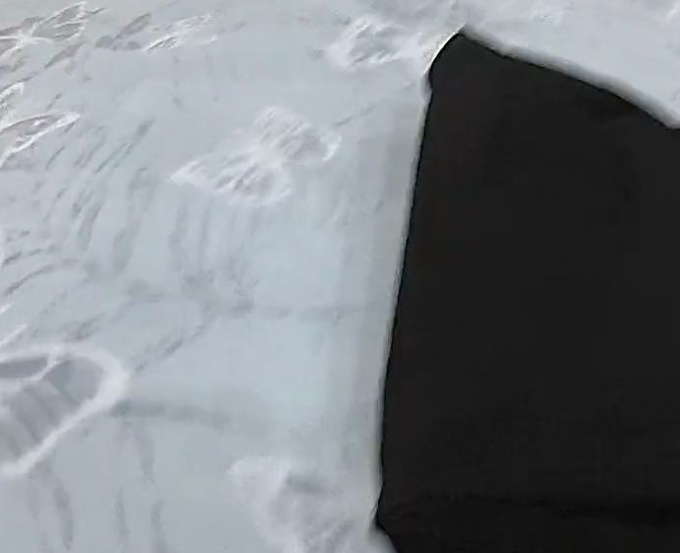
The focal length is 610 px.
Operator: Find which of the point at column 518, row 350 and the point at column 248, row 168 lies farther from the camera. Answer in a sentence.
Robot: The point at column 248, row 168 is deeper.
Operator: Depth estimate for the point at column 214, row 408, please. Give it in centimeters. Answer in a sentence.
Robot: I'd estimate 17.4 centimeters.
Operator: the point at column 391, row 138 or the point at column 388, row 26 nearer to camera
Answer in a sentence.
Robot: The nearer one is the point at column 391, row 138.
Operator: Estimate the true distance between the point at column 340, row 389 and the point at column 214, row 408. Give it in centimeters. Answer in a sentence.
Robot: It comes to 3.8 centimeters.
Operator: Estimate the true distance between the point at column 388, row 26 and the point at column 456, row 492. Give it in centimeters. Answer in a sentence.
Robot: That's roughly 39.8 centimeters.
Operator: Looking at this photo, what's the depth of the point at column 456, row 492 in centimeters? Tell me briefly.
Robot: 14.1 centimeters or so.
